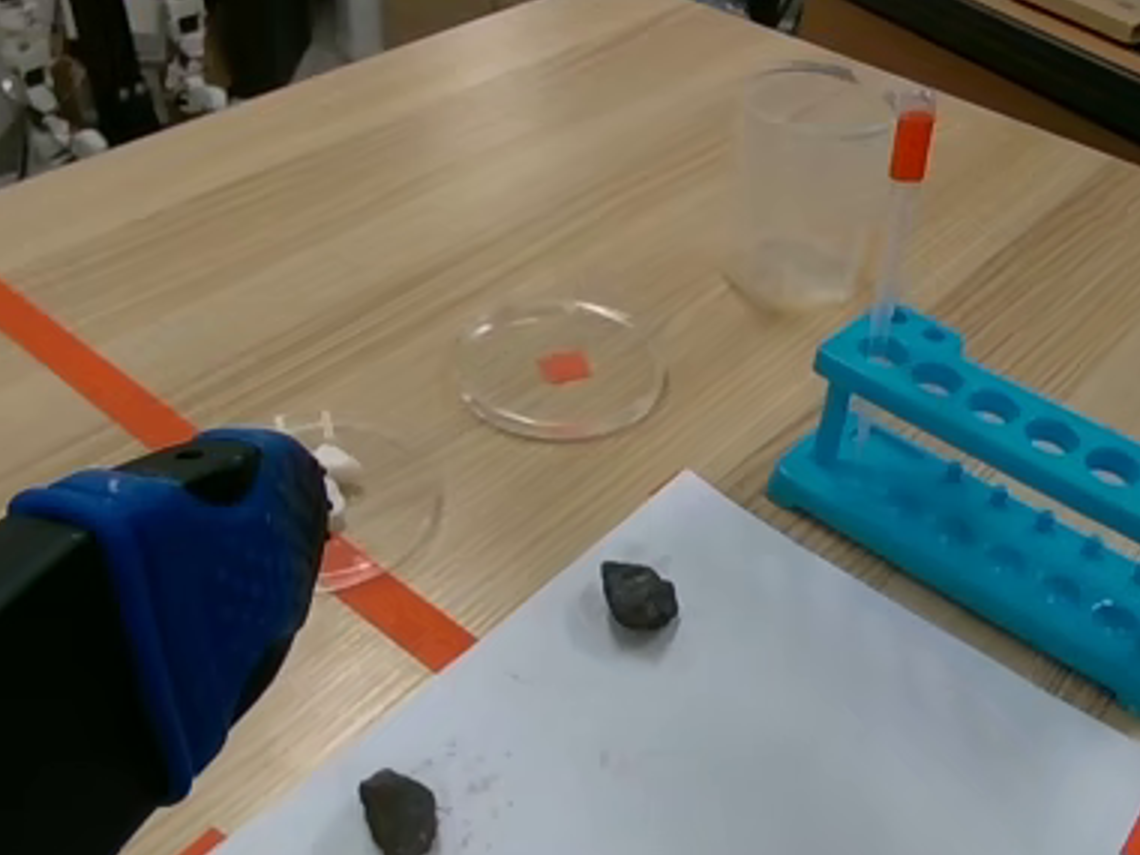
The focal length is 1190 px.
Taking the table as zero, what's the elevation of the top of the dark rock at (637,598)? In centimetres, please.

1.9 cm.

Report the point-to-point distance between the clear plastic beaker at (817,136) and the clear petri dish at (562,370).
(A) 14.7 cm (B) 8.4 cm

A

